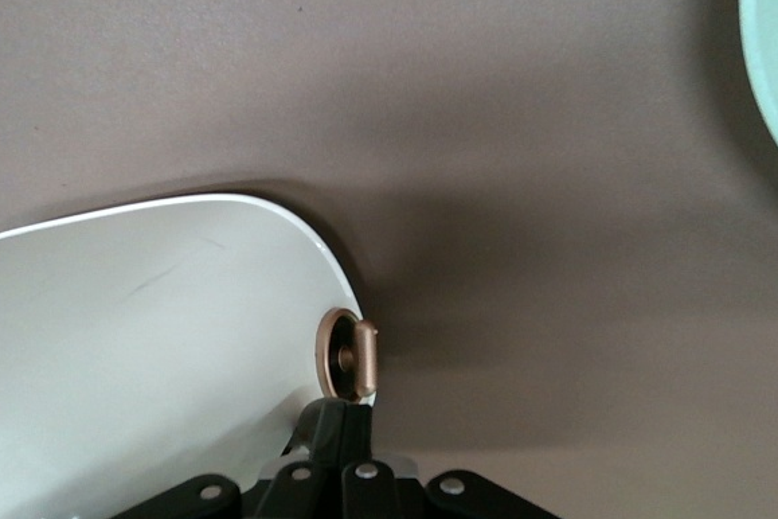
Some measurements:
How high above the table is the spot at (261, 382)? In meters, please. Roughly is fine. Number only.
0.09

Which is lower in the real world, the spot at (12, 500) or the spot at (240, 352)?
spot at (240, 352)

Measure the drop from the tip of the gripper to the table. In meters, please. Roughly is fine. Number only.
0.09

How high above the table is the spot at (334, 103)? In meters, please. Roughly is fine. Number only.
0.00

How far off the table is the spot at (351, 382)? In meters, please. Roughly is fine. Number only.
0.05

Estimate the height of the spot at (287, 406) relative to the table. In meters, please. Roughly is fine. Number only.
0.08

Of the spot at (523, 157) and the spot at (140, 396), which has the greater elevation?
spot at (140, 396)

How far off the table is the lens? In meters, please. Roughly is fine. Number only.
0.19

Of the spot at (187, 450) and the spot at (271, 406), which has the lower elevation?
spot at (271, 406)

